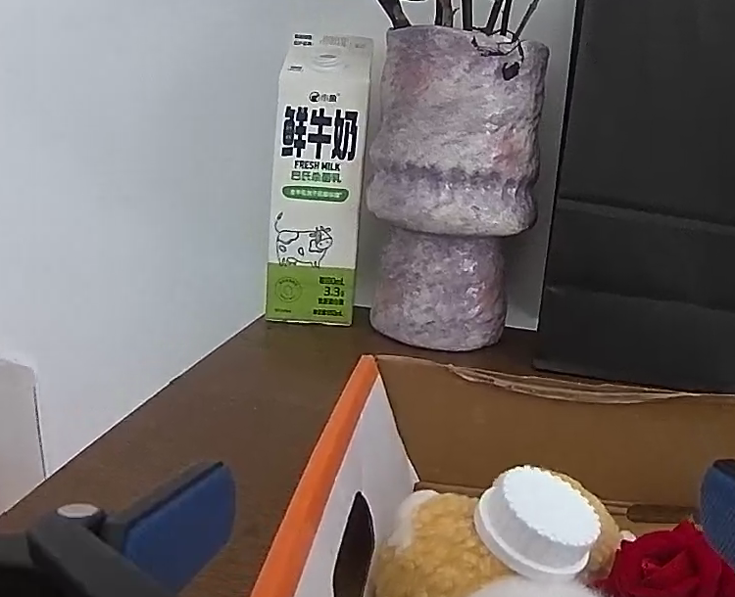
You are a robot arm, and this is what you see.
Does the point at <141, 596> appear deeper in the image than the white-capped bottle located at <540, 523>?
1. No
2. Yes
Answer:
1
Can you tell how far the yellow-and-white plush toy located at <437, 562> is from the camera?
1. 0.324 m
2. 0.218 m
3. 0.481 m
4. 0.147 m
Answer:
2
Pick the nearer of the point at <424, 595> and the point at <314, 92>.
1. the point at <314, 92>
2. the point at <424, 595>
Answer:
2
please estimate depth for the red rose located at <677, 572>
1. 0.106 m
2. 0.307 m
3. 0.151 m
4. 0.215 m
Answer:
4
